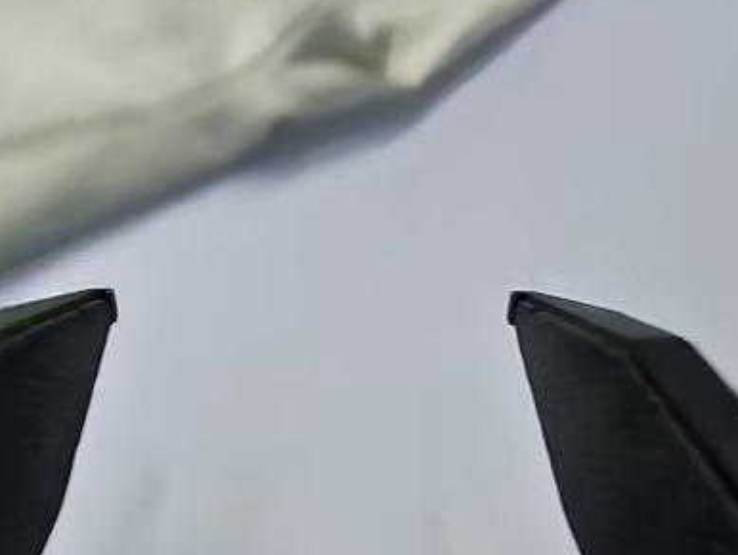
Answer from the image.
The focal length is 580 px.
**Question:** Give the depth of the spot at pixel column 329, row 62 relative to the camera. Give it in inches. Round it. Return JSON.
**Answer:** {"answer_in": 7}

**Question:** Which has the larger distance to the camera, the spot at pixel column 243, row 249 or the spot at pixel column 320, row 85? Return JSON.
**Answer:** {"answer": "spot at pixel column 320, row 85"}

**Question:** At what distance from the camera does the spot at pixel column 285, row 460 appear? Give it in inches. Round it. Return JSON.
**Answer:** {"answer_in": 6}

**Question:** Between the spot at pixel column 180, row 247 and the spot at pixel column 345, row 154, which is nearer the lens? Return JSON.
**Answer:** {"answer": "spot at pixel column 180, row 247"}

